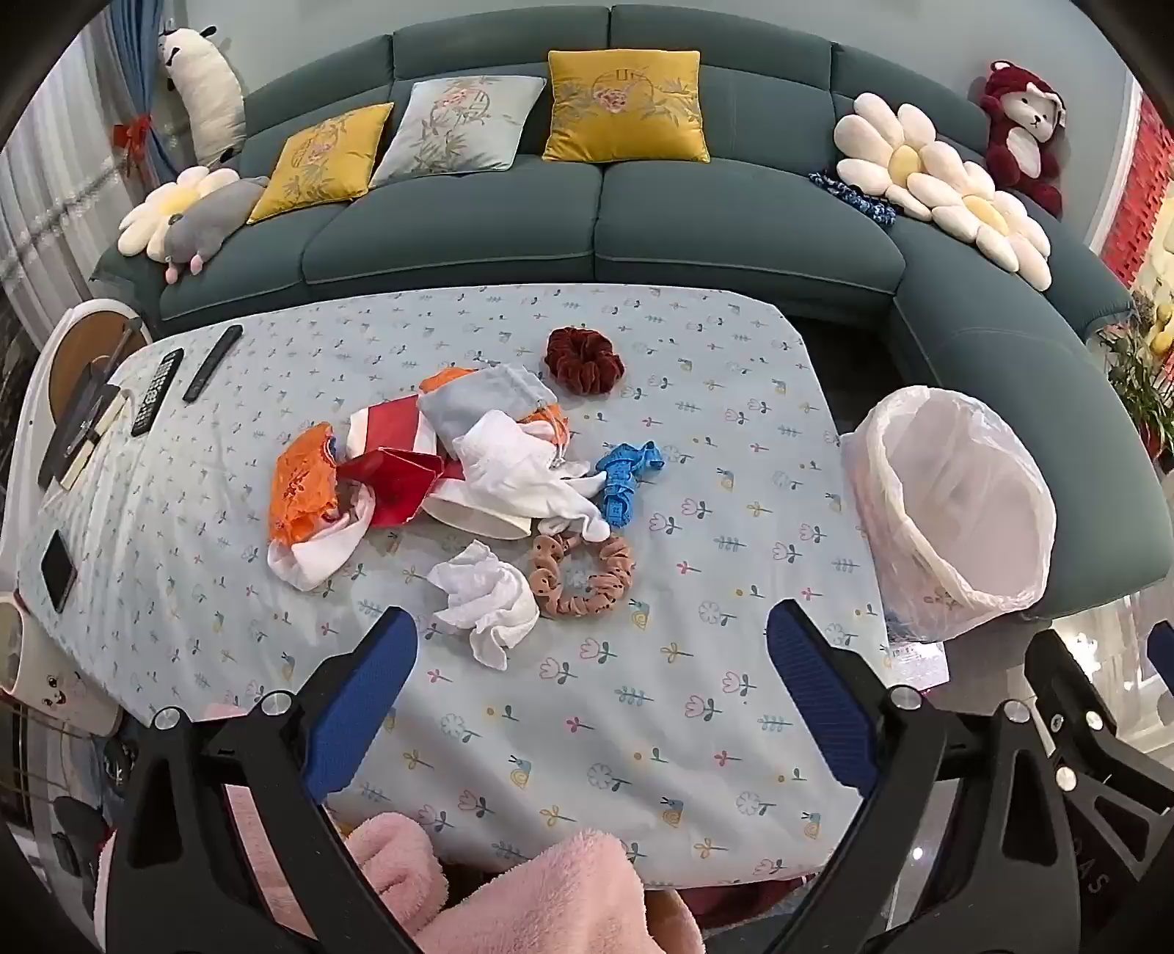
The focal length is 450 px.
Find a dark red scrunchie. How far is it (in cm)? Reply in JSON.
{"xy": [585, 360], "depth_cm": 41.9}
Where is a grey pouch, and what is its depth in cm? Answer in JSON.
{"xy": [481, 401], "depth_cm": 34.9}
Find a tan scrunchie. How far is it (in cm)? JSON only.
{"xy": [588, 577], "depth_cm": 31.5}
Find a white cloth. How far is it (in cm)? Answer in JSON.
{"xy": [514, 470], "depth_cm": 29.1}
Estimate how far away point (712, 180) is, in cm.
84.5
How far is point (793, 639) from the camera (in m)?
0.095
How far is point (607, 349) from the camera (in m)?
0.423
